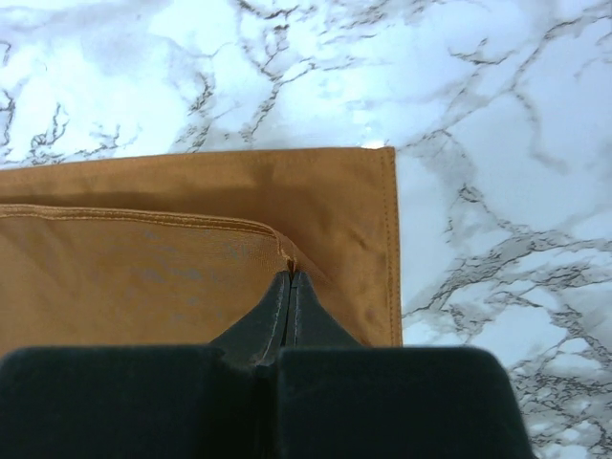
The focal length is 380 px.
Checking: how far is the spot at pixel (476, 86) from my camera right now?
About 0.196 m
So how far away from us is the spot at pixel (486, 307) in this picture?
About 0.221 m
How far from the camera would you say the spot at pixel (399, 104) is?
About 0.197 m
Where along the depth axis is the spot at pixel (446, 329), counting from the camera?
About 0.223 m
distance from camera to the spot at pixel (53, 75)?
About 0.190 m
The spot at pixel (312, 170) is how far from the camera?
About 0.201 m
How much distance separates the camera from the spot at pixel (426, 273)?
About 0.216 m
